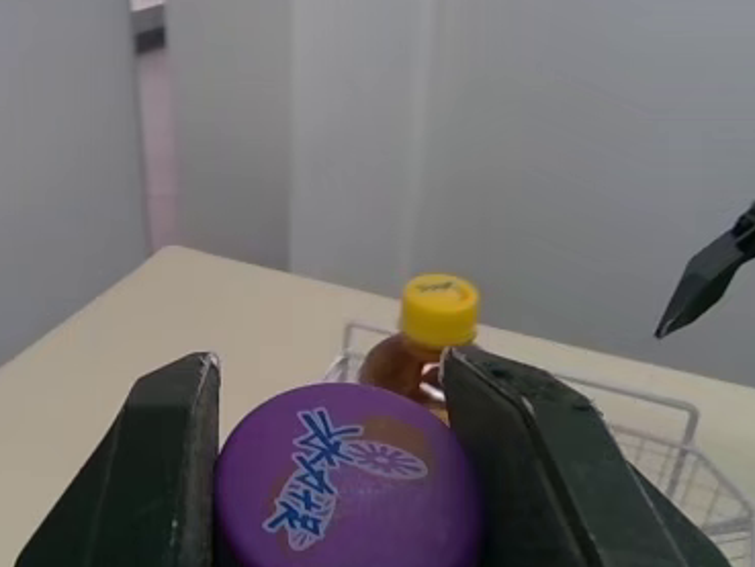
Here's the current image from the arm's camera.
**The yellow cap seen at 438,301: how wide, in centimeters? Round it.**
3cm.

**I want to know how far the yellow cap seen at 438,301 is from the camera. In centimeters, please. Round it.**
29cm.

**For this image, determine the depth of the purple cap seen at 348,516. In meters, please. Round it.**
0.08m.

